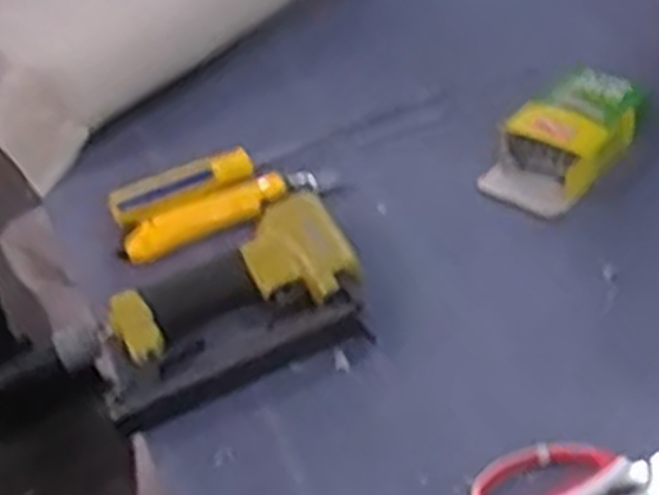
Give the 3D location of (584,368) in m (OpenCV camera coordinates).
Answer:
(0.171, 0.081, 0.709)

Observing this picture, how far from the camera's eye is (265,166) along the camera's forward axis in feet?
3.016

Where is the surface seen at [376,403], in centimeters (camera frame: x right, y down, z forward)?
(3.1, 10.3, 70.9)

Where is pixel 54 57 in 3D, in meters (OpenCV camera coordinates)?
(-0.272, -0.188, 1.067)

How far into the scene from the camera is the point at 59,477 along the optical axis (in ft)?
6.049

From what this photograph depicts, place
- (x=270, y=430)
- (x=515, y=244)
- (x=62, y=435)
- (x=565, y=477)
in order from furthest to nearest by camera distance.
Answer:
(x=62, y=435)
(x=515, y=244)
(x=270, y=430)
(x=565, y=477)

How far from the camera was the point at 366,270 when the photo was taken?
2.614 ft

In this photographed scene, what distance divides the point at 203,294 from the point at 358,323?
0.120 meters

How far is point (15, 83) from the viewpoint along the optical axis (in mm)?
999

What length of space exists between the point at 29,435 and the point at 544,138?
1.192 meters

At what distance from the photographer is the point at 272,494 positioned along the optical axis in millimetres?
669

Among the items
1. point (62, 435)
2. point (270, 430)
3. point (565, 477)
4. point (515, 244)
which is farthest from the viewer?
point (62, 435)

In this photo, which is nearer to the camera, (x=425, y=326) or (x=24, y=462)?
(x=425, y=326)

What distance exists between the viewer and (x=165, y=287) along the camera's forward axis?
803 mm

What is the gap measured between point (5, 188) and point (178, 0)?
0.905ft

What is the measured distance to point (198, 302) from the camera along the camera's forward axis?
0.782m

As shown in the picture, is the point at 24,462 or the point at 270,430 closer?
the point at 270,430

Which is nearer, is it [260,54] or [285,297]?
[285,297]

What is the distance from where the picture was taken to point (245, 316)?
0.773m

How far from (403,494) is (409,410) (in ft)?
0.208

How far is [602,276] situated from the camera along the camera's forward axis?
781mm

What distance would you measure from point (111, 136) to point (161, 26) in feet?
0.665

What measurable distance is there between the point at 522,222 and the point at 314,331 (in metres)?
0.214
